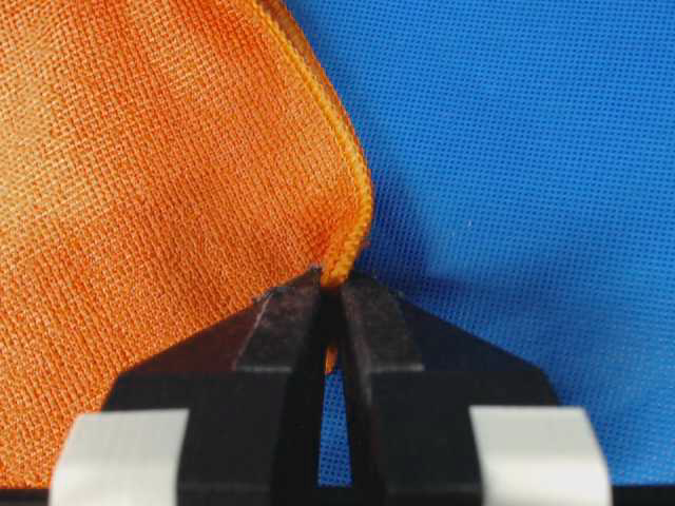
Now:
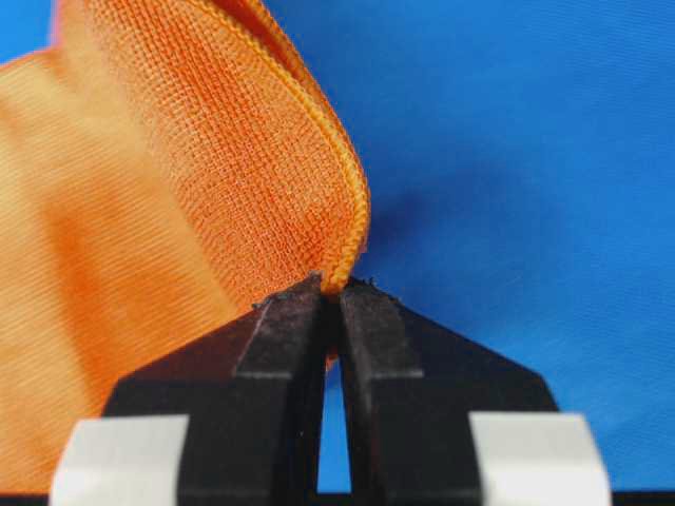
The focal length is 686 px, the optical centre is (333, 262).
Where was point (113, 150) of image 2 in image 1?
out of view
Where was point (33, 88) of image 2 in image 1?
out of view
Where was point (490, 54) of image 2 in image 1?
out of view
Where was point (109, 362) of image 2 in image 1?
out of view
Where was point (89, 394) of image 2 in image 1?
out of view
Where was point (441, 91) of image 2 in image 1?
out of view
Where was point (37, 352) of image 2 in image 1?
out of view
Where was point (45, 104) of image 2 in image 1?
out of view
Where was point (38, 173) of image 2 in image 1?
out of view
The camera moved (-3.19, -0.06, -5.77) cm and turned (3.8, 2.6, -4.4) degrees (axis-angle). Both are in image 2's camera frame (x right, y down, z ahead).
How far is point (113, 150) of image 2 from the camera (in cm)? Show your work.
Same point in image 1: out of view, so can't triangulate
Depth ≈ 22.5 cm
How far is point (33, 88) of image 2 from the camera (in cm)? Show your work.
Same point in image 1: out of view, so can't triangulate
Depth ≈ 23.0 cm
